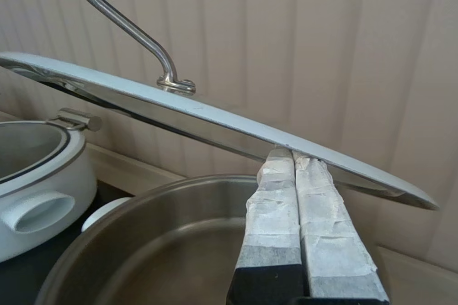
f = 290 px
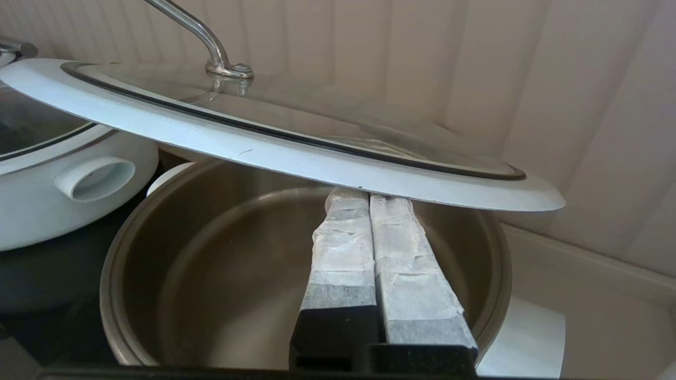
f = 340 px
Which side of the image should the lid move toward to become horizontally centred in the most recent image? right
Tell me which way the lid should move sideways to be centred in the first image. right
